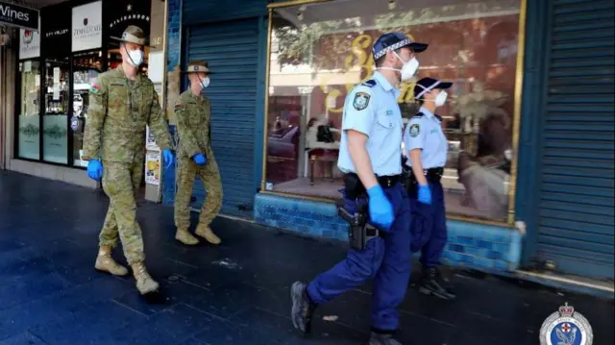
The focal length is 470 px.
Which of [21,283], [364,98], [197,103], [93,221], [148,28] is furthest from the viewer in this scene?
[148,28]

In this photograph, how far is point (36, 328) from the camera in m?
3.05

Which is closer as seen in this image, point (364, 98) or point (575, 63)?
point (364, 98)

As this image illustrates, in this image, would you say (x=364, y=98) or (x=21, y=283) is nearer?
(x=364, y=98)

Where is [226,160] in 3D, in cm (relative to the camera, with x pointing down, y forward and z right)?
(-18, 675, -118)

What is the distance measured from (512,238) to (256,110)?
362cm

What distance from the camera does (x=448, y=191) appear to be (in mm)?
5141

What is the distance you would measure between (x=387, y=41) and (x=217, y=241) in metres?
3.17

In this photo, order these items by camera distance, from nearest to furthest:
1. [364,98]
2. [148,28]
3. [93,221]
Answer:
[364,98] → [93,221] → [148,28]

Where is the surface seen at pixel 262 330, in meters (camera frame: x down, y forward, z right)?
(1.07, 3.16, -0.30)

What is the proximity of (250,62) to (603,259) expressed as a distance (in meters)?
4.71

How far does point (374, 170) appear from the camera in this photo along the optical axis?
286cm

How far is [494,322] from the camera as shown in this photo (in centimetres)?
341

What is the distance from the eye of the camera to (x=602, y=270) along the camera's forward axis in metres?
4.12

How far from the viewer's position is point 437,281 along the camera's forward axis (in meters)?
3.95

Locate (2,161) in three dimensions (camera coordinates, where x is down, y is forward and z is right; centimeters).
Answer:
(-26, 1148, -752)

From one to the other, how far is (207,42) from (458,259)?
4615 millimetres

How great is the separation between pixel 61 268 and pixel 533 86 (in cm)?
469

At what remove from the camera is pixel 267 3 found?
6.16 metres

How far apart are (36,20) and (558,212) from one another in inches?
399

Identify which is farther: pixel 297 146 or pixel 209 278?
pixel 297 146

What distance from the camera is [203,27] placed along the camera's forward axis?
6.86 meters

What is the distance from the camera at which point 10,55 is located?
11.2 m
